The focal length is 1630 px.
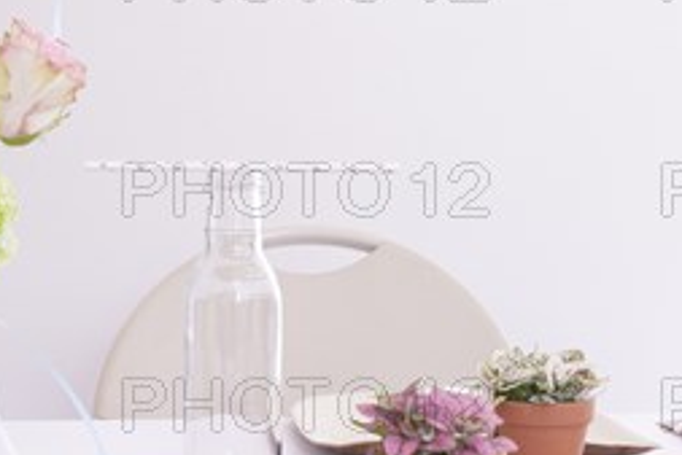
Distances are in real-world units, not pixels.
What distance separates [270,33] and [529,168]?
40 centimetres

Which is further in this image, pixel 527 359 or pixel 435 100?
pixel 435 100

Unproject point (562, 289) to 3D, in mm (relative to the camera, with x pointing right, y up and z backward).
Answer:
(309, -87, -2268)

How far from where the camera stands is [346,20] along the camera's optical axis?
2222 mm

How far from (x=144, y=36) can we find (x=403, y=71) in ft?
1.16

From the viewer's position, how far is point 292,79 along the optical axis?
87.0 inches

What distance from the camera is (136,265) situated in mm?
2183

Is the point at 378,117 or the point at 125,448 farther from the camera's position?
the point at 378,117

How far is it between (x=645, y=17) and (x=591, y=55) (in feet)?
0.31

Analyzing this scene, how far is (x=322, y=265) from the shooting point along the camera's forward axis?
7.19 ft

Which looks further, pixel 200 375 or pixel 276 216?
pixel 276 216

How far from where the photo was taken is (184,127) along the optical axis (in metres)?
2.19

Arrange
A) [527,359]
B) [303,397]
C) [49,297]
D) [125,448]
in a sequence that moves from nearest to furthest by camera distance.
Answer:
[527,359] < [125,448] < [303,397] < [49,297]

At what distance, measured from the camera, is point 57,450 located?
52.4 inches

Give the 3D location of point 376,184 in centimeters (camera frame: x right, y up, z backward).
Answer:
(5, 6, -223)

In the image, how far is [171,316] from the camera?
1.77 meters

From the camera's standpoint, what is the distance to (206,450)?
123 centimetres

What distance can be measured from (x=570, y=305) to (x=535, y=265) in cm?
8

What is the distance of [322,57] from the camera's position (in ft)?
7.28

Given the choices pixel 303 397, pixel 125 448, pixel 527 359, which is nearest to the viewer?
pixel 527 359

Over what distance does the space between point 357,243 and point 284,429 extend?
48 cm

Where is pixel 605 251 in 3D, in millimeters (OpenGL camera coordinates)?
(370, -34, -2276)

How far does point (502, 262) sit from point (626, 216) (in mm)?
189
